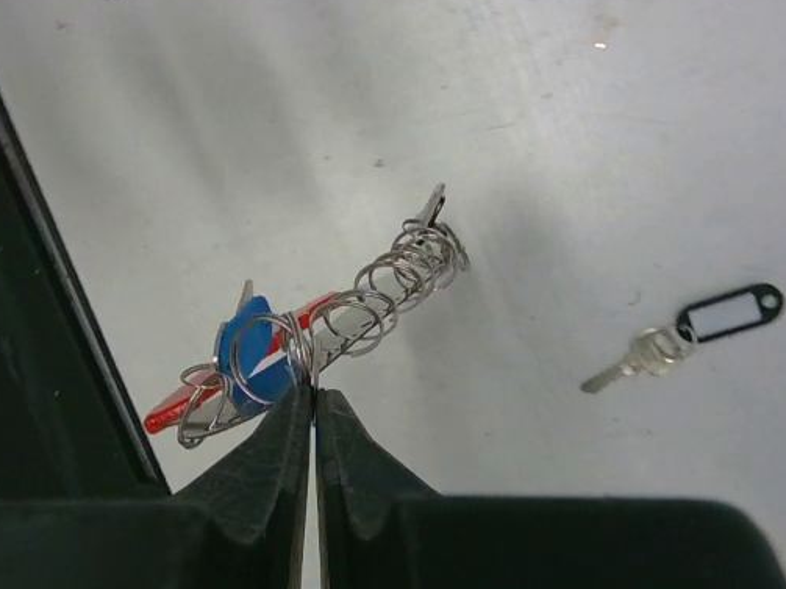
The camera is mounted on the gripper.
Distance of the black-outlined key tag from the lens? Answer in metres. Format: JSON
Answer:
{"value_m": 0.300}
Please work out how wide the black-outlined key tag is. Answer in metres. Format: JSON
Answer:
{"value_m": 0.020}
